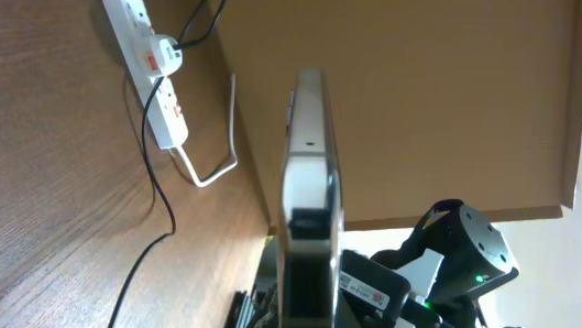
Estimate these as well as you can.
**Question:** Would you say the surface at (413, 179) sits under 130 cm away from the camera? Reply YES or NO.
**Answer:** YES

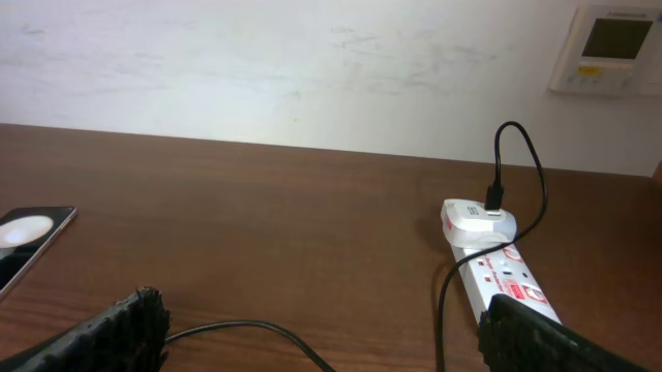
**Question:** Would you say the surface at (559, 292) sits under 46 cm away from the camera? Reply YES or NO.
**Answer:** YES

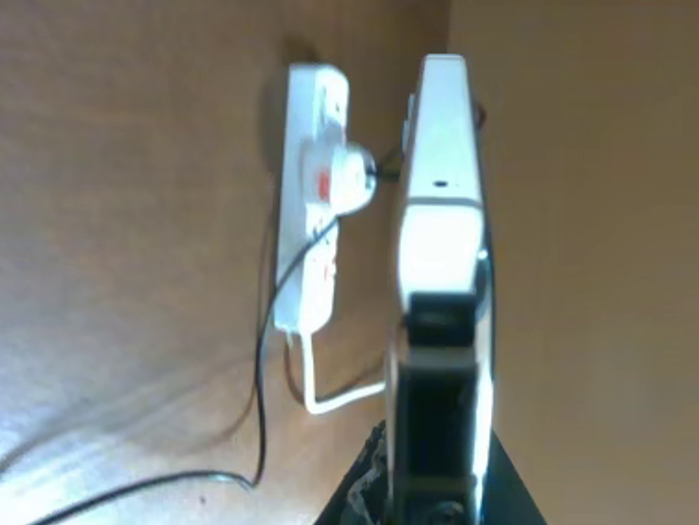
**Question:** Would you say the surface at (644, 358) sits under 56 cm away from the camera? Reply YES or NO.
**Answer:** NO

